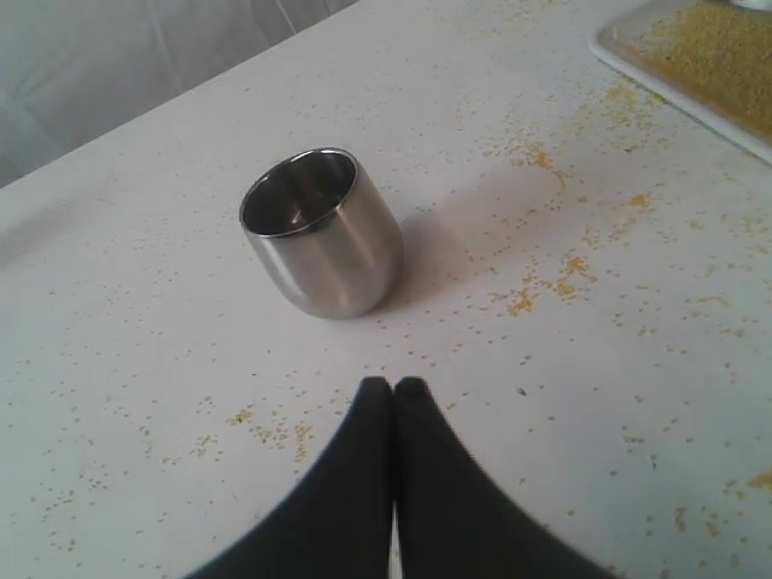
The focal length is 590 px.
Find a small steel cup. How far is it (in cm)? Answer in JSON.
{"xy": [320, 226], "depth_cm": 27.8}
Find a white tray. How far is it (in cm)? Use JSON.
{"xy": [625, 29], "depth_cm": 43.4}
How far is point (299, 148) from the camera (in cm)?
48.8
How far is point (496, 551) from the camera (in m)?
0.063
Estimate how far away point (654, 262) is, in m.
0.286
